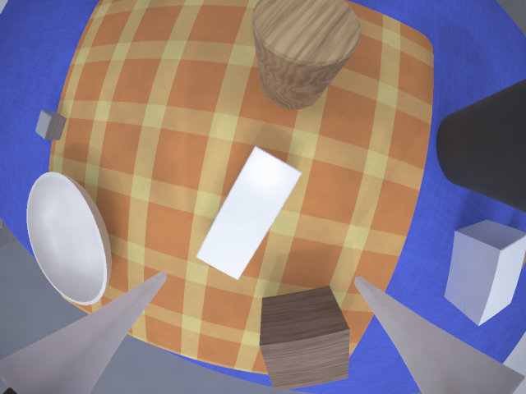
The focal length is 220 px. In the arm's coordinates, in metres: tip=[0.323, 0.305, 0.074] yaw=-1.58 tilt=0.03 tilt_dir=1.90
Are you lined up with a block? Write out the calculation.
Block: pixel (248, 213)
Where the gripper would land: (262, 257)
Gap right in the picture ≈ -0.008 m
Gap up in the picture ≈ 0.037 m
Picture right, in the arm's axes = (cos(yaw), sin(yaw)) = (cos(-1.58), sin(-1.58)) = (-0.009, -1.000)
Picture up, in the arm's axes = (-sin(yaw), cos(yaw)) = (1.000, -0.009)
Move = gap right × picture right + gap up × picture up = -0.008 × (-0.009, -1.000) + 0.037 × (1.000, -0.009) = (0.037, 0.008) m
Goal = tip + move = (0.323, 0.305) + (0.037, 0.008) = (0.360, 0.313) m
Distance to move = √(0.037² + 0.008²) = 0.038 m
Lined up (within 0.02 m)? 0.038 ≥ 0.02, so no
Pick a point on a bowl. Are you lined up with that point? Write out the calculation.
Bowl: pixel (69, 238)
Where the gripper would land: (262, 257)
Gap right in the picture ≈ -0.182 m
Gap up in the picture ≈ -0.002 m
Picture right, in the arm's axes = (cos(yaw), sin(yaw)) = (cos(-1.58), sin(-1.58)) = (-0.009, -1.000)
Picture up, in the arm's axes = (-sin(yaw), cos(yaw)) = (1.000, -0.009)
Move = gap right × picture right + gap up × picture up = -0.182 × (-0.009, -1.000) + (-0.002) × (1.000, -0.009) = (0.000, 0.182) m
Goal = tip + move = (0.323, 0.305) + (0.000, 0.182) = (0.323, 0.487) m
Distance to move = √(0.000² + 0.182²) = 0.182 m
Lined up (within 0.02 m)? 0.182 ≥ 0.02, so no
